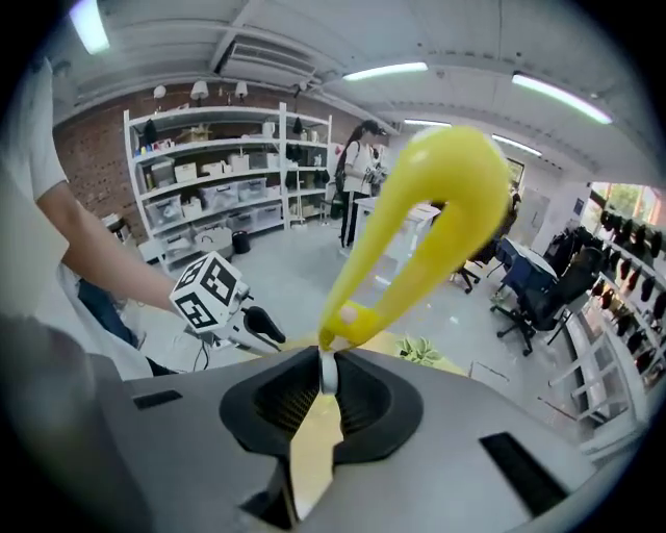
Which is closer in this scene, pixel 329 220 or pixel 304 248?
pixel 304 248

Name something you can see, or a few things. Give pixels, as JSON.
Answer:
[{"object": "brush", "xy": [458, 169]}]

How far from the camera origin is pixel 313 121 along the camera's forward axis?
6.571 feet

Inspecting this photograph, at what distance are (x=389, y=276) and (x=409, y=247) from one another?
24.89 inches

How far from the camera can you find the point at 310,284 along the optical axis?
1597mm

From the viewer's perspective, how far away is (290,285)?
1.578 meters

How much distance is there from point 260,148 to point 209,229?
145.7cm

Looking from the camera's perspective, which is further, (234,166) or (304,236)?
(304,236)

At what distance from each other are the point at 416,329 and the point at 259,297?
1.444 m

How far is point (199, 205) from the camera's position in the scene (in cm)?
152.0

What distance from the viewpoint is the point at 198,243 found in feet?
4.595

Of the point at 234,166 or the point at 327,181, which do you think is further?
the point at 327,181

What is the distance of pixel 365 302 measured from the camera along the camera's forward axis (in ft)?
4.705

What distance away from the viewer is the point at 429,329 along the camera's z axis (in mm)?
1178

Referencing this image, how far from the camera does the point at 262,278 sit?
5.358 ft

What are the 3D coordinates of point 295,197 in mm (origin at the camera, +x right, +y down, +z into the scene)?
(-602, -1214, 2538)

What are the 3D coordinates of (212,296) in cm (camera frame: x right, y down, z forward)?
(-14.5, 3.5, 16.8)

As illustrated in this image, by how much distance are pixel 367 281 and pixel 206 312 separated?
5.288 ft
